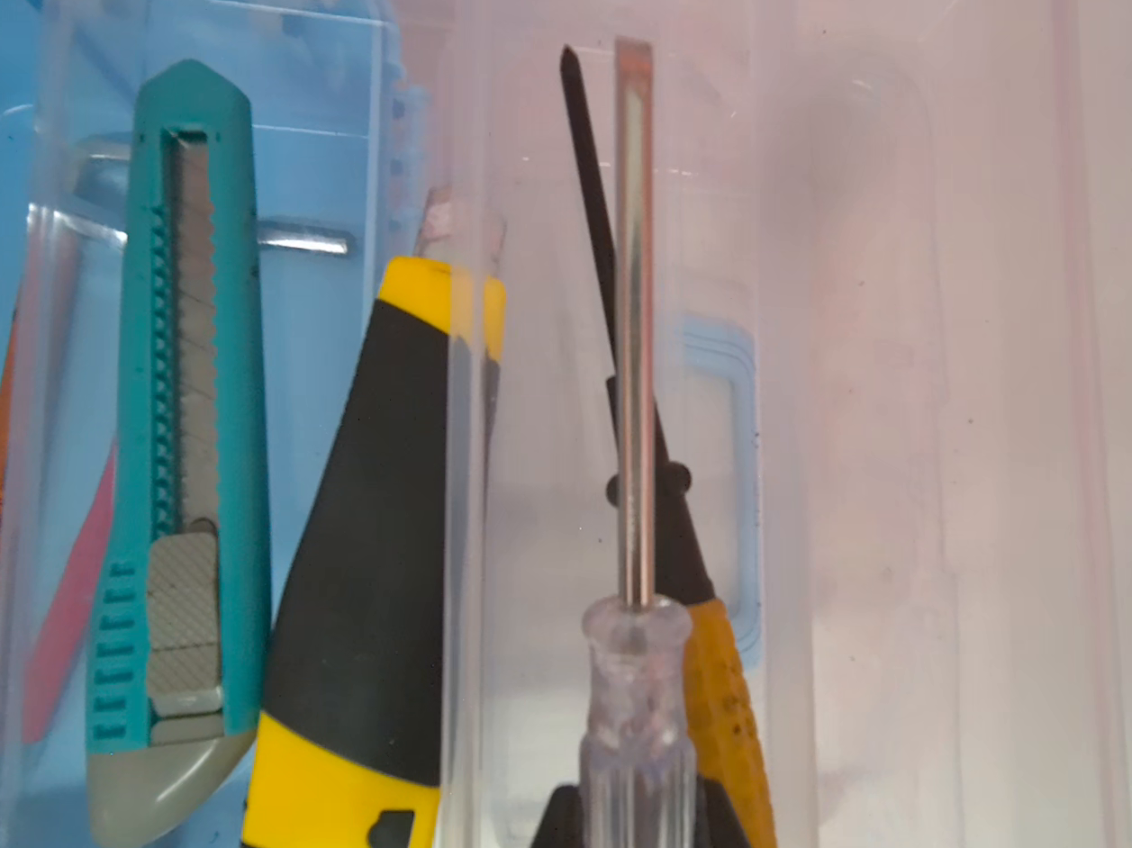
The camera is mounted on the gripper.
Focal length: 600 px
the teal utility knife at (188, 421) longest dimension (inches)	6
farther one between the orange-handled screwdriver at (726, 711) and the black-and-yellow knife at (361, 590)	black-and-yellow knife
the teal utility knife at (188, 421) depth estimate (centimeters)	13
